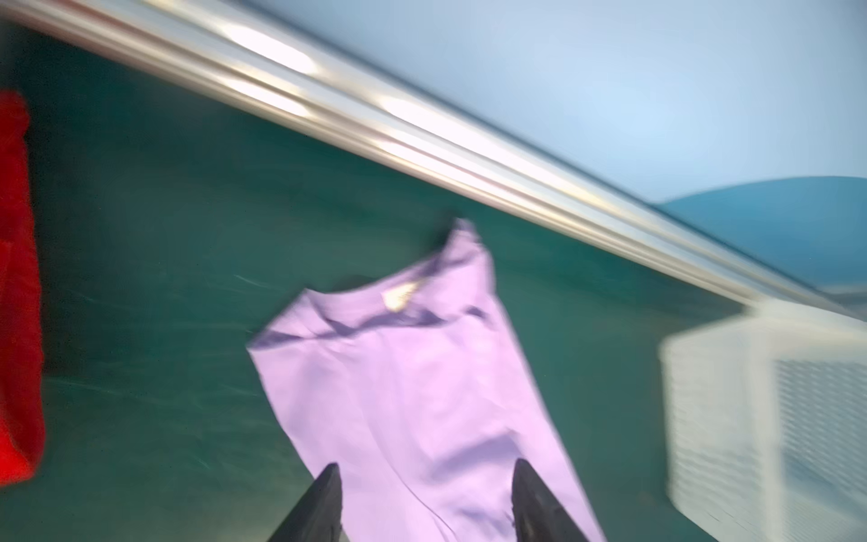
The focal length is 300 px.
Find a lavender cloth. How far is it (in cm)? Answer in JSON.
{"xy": [402, 392], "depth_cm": 23.5}
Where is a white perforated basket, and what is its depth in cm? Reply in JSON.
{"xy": [766, 375], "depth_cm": 28.4}
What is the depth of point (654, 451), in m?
0.352
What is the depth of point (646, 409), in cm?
35.4
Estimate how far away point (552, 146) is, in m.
0.231
